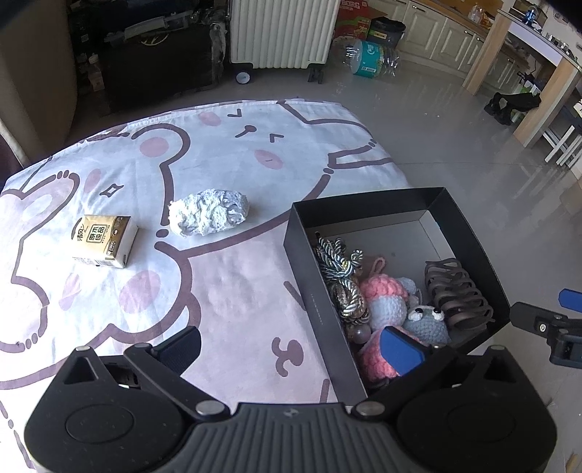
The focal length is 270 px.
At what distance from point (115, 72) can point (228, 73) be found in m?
0.405

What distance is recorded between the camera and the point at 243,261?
0.274 meters

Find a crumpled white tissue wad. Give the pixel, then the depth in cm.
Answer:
(209, 216), 25.3 cm

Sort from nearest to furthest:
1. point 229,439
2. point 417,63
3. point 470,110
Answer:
1. point 229,439
2. point 470,110
3. point 417,63

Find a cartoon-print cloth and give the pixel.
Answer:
[226,277]

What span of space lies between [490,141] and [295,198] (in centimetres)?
123.0

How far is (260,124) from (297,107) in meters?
0.084

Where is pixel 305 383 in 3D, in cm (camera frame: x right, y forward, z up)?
(1.4, 22.7, -10.5)

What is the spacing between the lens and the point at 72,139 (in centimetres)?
56.5

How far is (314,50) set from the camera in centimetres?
71.8

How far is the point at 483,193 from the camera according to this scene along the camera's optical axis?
695mm

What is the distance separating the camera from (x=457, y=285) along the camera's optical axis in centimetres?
24.3

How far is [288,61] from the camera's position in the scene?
743 millimetres

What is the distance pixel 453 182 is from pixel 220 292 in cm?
75.6

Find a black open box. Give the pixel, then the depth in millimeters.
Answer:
(316, 287), 214 millimeters

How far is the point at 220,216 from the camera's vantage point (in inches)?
10.10

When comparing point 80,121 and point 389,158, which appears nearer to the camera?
point 389,158

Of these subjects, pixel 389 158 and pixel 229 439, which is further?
pixel 389 158

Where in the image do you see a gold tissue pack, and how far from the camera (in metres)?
(105, 243), 0.234 metres

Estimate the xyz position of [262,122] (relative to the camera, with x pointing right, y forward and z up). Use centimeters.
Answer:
(-4.4, 38.9, 22.9)

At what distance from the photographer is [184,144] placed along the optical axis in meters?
0.347
